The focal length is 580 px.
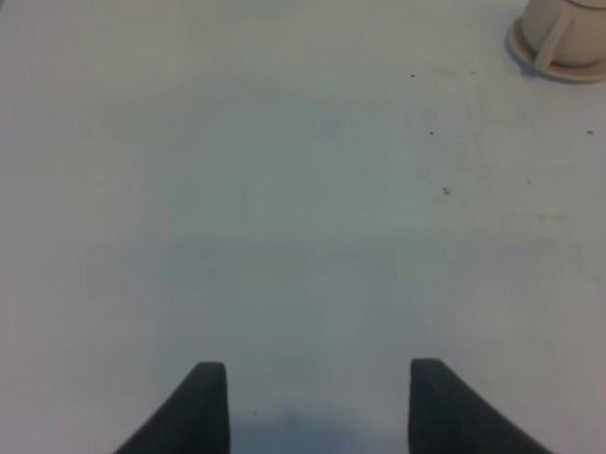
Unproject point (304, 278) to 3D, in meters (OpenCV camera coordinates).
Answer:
(0.001, 0.038, 0.429)

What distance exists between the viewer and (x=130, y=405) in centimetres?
37.1

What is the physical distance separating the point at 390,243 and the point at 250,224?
4.34 inches

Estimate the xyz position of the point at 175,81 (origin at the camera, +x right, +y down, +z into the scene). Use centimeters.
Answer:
(-12.2, -13.9, 56.0)

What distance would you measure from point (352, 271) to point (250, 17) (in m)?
0.336

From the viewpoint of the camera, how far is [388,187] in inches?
19.35

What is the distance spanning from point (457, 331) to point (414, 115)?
227 mm

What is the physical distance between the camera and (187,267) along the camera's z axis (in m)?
0.434

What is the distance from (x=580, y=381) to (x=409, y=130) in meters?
0.256

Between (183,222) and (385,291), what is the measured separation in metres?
0.166

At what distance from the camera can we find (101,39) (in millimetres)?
600

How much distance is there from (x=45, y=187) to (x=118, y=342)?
162mm

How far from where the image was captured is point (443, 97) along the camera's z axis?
0.562 m

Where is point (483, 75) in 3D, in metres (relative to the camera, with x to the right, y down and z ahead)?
(0.180, -0.151, 0.582)

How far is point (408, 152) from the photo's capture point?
51.7 cm

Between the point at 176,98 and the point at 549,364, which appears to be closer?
the point at 549,364

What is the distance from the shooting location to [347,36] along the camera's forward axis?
2.008 feet

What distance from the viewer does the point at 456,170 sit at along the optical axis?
0.506m

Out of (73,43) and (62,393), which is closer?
(62,393)

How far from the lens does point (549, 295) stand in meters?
0.429
